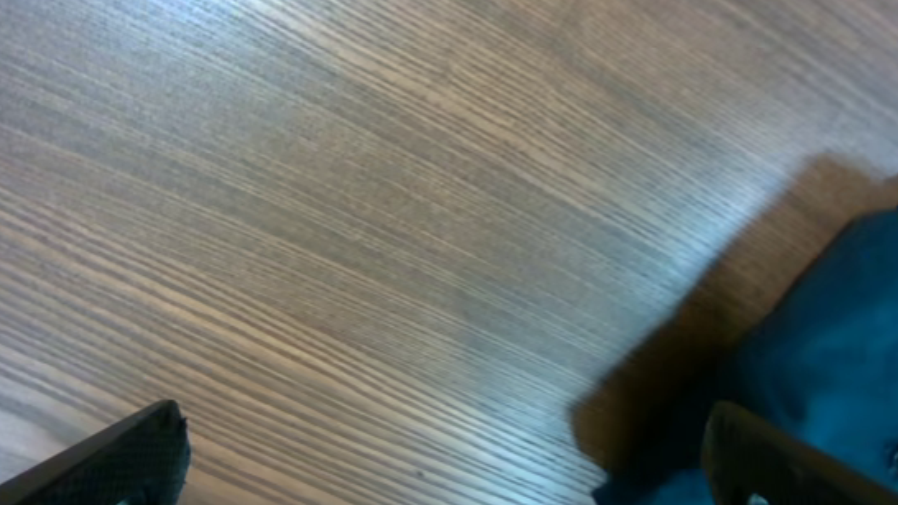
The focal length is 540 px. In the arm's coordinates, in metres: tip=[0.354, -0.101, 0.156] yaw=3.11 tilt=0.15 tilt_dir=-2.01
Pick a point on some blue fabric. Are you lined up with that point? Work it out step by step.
Blue fabric: at (852, 370)
Where the gripper would land: (428, 199)
Offset right in the image ≈ 0.196 m
Offset up in the image ≈ -0.072 m
Image right, in the arm's axes = (cos(yaw), sin(yaw)) = (cos(3.11), sin(3.11)) = (-1.000, 0.032)
Image up, in the arm's axes = (-sin(yaw), cos(yaw)) = (-0.032, -1.000)
Move = offset right × image right + offset up × image up = 0.196 × (-1.000, 0.032) + (-0.072) × (-0.032, -1.000) = (-0.194, 0.078) m
Goal = tip + move = (0.354, -0.101) + (-0.194, 0.078) = (0.160, -0.023) m
Distance to move = √((-0.194)² + 0.078²) = 0.209 m
Lined up (within 0.02 m)? 0.209 ≥ 0.02, so no
